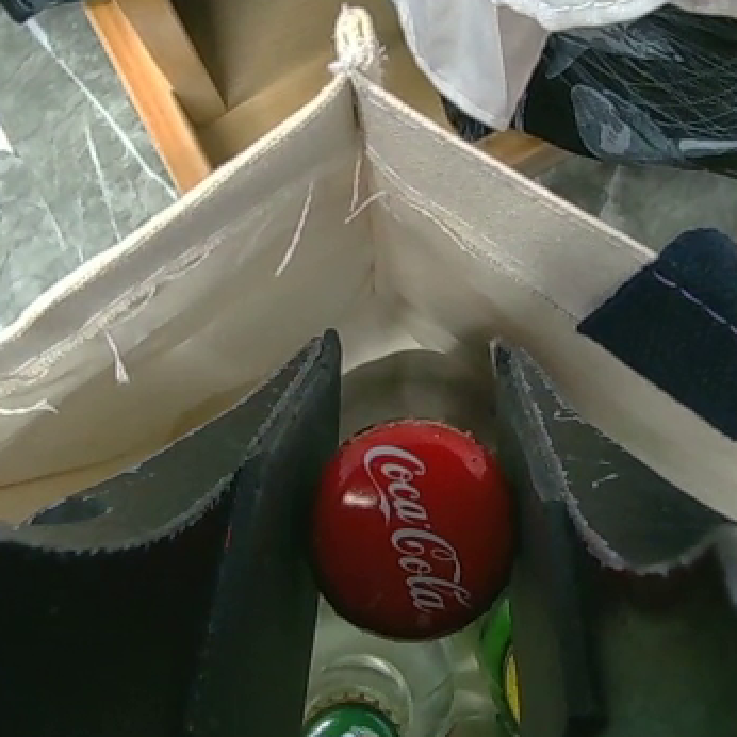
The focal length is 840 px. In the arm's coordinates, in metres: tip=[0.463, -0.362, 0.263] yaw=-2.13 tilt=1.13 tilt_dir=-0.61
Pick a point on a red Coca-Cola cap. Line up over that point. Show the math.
Red Coca-Cola cap: at (412, 533)
Where the gripper would land: (388, 425)
Offset right in the image ≈ -0.003 m
Offset up in the image ≈ -0.027 m
Image right, in the arm's axes = (cos(yaw), sin(yaw)) = (cos(-2.13), sin(-2.13)) = (-0.531, -0.848)
Image up, in the arm's axes = (-sin(yaw), cos(yaw)) = (0.848, -0.531)
Move = offset right × image right + offset up × image up = -0.003 × (-0.531, -0.848) + (-0.027) × (0.848, -0.531) = (-0.021, 0.017) m
Target = tip + move = (0.463, -0.362) + (-0.021, 0.017) = (0.442, -0.345) m
Distance to move = √((-0.021)² + 0.017²) = 0.027 m
Lined up before moving (within 0.02 m)? 0.027 ≥ 0.02, so no
